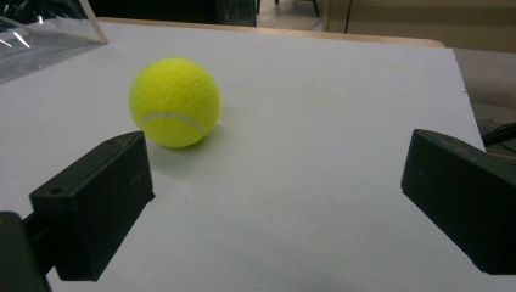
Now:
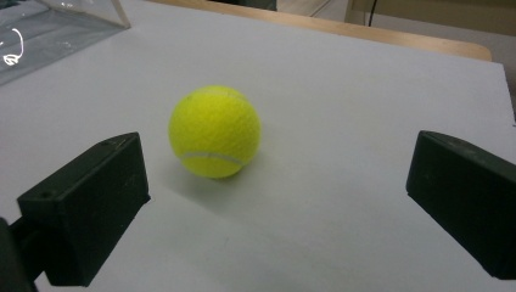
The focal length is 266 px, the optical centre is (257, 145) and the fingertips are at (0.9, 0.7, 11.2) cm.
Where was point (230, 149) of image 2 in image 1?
[186, 108]
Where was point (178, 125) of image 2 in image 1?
[136, 90]
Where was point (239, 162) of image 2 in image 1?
[197, 125]
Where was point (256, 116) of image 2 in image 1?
[213, 83]
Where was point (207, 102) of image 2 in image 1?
[162, 66]
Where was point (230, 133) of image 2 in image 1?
[185, 92]
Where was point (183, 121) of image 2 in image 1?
[140, 85]
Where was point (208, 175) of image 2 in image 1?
[170, 144]
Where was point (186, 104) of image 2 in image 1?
[144, 70]
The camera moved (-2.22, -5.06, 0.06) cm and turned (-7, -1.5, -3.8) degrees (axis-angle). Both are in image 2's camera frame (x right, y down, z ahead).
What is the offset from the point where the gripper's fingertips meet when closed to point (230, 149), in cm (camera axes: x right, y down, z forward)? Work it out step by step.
In image 1: (186, 108)
Lens distortion: small
Without the rotation = (186, 108) rotated by (7, 1.5, 3.8) degrees = (195, 70)
Parallax in y = 70 - 149 = -79 px
Pixels from centre = 70 - 145 = -75 px
Depth = (focal length × move down - pixels from centre × move ahead) / parallax = (266 × (-5.06) - (-75) × 0.06) / (-79) = (-1345.96 - (-4.5)) / (-79) = -1341.46 / (-79) = 17.0 cm
Right of the camera = (x - centre x) × depth / focal length = (230 - 257) × 17.0 / 266 = -1.7 cm
Down from the camera = (y - centre y) × depth / focal length = (149 - 145) × 17.0 / 266 = 0.3 cm
Offset = (right, down, depth) - fingertips = (-1.7, 0.3, 17.0) - (0.9, 0.7, 11.2) = (-2.6, -0.4, 5.8) cm
Would closing now pinch that exact spot? no
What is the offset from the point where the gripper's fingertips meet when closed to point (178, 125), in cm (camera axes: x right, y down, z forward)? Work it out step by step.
In image 1: (136, 90)
Lens distortion: small
Without the rotation = (136, 90) rotated by (7, 1.5, 3.8) degrees = (145, 48)
Parallax in y = 48 - 125 = -77 px
Pixels from centre = 48 - 145 = -97 px
Depth = (focal length × move down - pixels from centre × move ahead) / parallax = (266 × (-5.06) - (-97) × 0.06) / (-77) = (-1345.96 - (-5.82)) / (-77) = -1340.14 / (-77) = 17.4 cm
Right of the camera = (x - centre x) × depth / focal length = (178 - 257) × 17.4 / 266 = -5.2 cm
Down from the camera = (y - centre y) × depth / focal length = (125 - 145) × 17.4 / 266 = -1.3 cm
Offset = (right, down, depth) - fingertips = (-5.2, -1.3, 17.4) - (0.9, 0.7, 11.2) = (-6.1, -2.0, 6.2) cm
Would closing now pinch that exact spot? no
